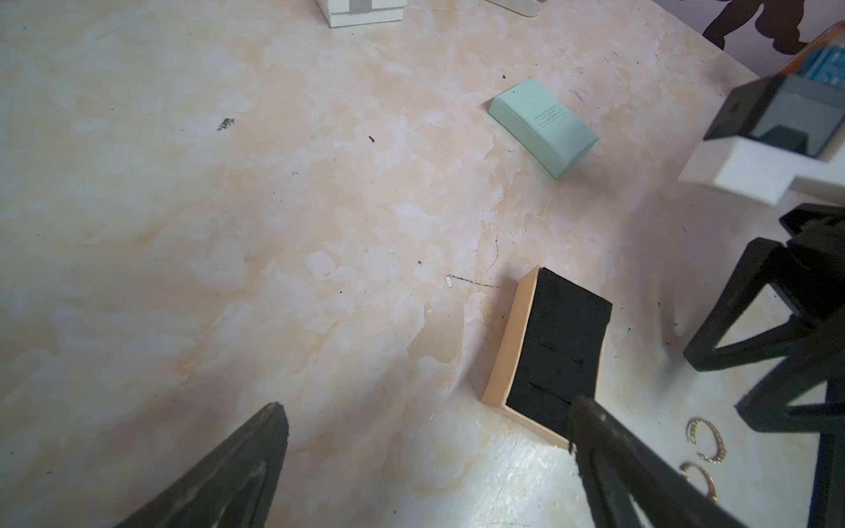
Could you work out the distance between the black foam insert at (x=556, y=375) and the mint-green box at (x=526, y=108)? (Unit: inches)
8 inches.
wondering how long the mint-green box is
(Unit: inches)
3 inches.
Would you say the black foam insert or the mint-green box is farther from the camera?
The mint-green box.
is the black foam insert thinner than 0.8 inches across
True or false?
False.
